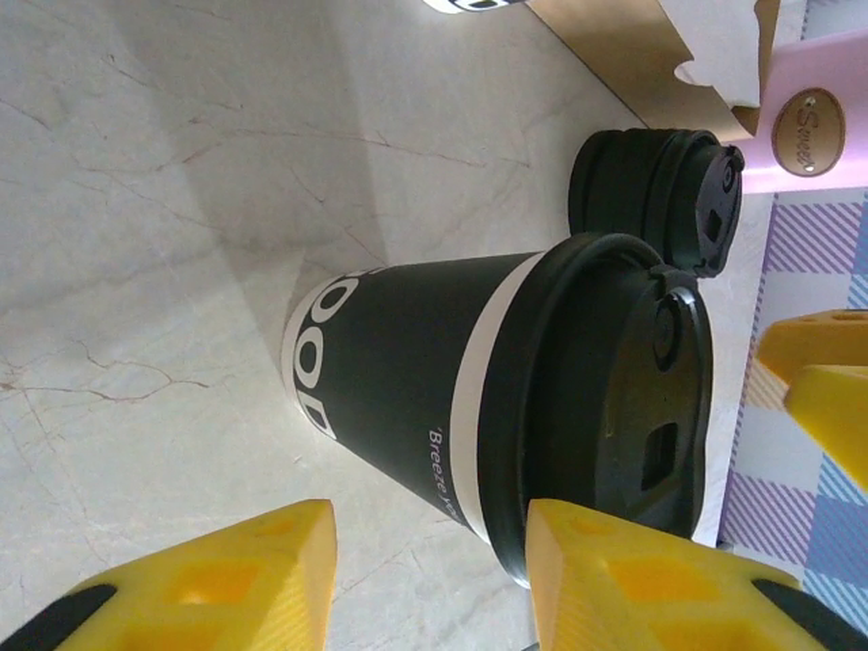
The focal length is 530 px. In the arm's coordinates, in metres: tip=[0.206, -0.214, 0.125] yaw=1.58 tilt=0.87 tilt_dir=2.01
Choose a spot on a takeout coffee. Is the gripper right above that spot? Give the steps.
Takeout coffee: pixel (434, 387)
Going straight down, the gripper lands at: (176, 413)
Error right in the picture ≈ 0.021 m
Error up in the picture ≈ 0.019 m
Picture right, in the arm's axes = (cos(yaw), sin(yaw)) = (cos(1.58), sin(1.58)) = (-0.009, 1.000)
Picture up, in the arm's axes = (-sin(yaw), cos(yaw)) = (-1.000, -0.009)
Move = error right × picture right + error up × picture up = 0.021 × (-0.009, 1.000) + 0.019 × (-1.000, -0.009) = (-0.019, 0.021) m
Goal = tip + move = (0.206, -0.214) + (-0.019, 0.021) = (0.187, -0.193) m
Length of the move = √((-0.019)² + 0.021²) = 0.028 m
Lined up (within 0.02 m)? 0.028 ≥ 0.02, so no
